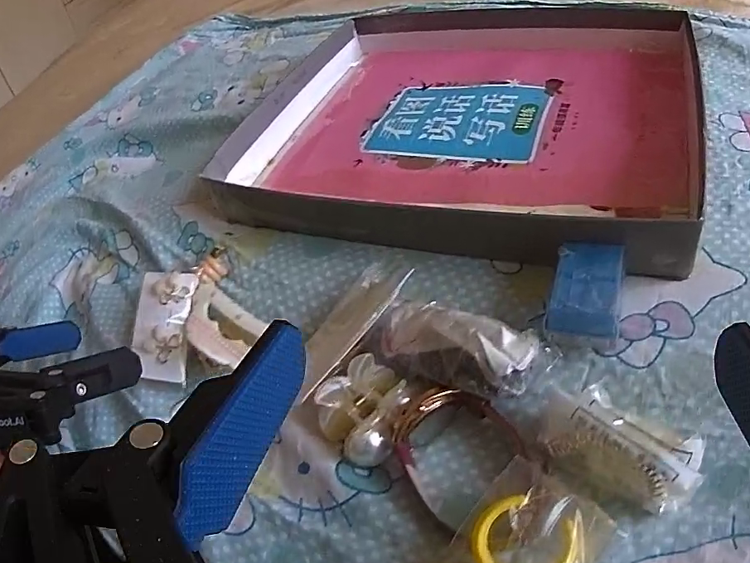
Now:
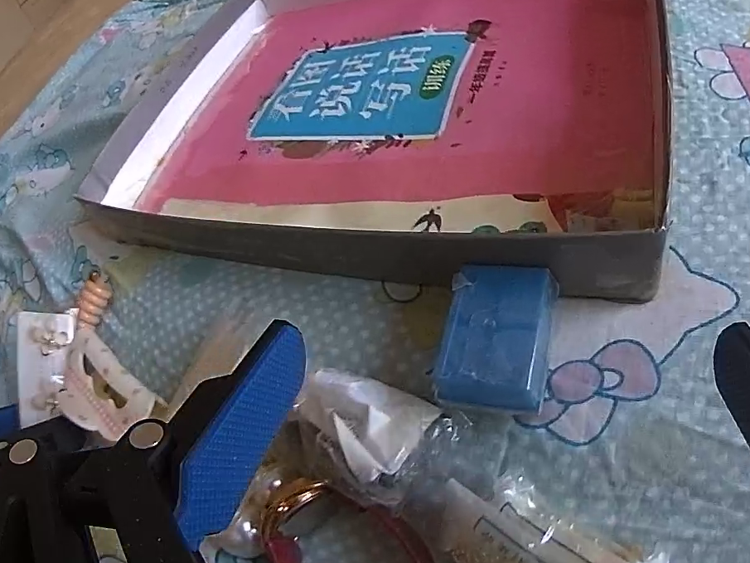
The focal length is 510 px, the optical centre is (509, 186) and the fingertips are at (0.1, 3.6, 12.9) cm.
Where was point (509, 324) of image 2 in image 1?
[599, 278]
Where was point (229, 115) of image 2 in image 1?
[338, 131]
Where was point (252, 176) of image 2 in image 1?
[369, 179]
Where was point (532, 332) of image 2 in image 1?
[614, 284]
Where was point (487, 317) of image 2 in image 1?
[584, 273]
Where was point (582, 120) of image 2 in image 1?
[637, 158]
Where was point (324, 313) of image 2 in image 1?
[445, 279]
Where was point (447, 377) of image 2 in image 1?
[558, 308]
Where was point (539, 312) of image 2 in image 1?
[618, 273]
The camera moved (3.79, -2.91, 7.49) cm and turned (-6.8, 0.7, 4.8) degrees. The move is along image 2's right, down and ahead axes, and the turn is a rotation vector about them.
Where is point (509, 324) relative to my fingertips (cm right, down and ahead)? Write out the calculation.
In image 1: (599, 278)
Lens distortion: small
Corrected for the turn = (599, 278) rotated by (6.8, -0.7, -4.8) degrees = (596, 209)
Parallax in y = 209 − 324 = -115 px
Pixels from centre = 209 − 186 = 23 px
Depth = (focal length × move down − pixels from centre × move ahead) / parallax = (510 × (-2.91) − 23 × 7.49) / (-115) = (-1484.1 − 172.27) / (-115) = -1656.37 / (-115) = 14.4 cm
Right of the camera = (x − centre x) × depth / focal length = (509 − 509) × 14.4 / 510 = 0.0 cm
Down from the camera = (y − centre y) × depth / focal length = (324 − 186) × 14.4 / 510 = 3.9 cm
Offset = (right, down, depth) − fingertips = (0.0, 3.9, 14.4) − (0.1, 3.6, 12.9) = (-0.1, 0.3, 1.5) cm
Between the fingers? maybe
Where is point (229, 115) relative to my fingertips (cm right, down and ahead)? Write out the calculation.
In image 1: (338, 131)
Lens distortion: too large to triangulate
Depth ≈ 28.2 cm
Right of the camera ≈ -17.5 cm
Down from the camera ≈ -4.4 cm
Offset = (right, down, depth) − fingertips = (-17.5, -4.4, 28.2) − (0.1, 3.6, 12.9) = (-17.6, -8.0, 15.3) cm
Between the fingers? no
